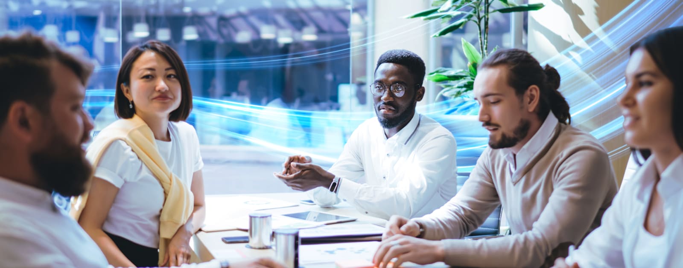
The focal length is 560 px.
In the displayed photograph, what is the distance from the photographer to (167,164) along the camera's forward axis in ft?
7.29

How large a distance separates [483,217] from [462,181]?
2.45 feet

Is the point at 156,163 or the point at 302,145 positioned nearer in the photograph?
the point at 156,163

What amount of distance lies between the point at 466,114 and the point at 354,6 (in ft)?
4.43

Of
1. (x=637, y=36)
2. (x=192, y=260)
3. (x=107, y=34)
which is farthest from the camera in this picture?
(x=107, y=34)

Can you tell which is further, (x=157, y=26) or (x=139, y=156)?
(x=157, y=26)

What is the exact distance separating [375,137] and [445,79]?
0.98 m

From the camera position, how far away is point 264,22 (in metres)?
5.20

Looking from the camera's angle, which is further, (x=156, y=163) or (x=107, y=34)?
(x=107, y=34)

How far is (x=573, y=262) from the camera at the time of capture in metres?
1.45

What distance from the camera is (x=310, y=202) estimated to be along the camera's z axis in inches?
107

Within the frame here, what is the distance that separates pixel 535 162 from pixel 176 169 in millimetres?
1368

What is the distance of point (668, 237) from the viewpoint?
1.18 metres

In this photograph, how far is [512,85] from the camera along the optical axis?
6.19 feet

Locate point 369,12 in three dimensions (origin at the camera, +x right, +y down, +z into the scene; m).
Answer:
(0.24, -1.05, 4.89)

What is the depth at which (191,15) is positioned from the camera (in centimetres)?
499

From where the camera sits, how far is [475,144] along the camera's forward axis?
460 centimetres

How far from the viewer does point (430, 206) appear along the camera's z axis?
8.84ft

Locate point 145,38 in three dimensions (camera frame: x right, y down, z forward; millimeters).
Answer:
(-1624, -797, 4676)

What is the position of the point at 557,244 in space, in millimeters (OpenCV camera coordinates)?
(632, 325, 1648)

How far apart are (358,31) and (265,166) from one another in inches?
58.5

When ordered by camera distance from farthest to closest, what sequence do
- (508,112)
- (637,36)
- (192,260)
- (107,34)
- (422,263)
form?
(107,34), (637,36), (192,260), (508,112), (422,263)

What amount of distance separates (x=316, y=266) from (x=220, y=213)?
0.98 m
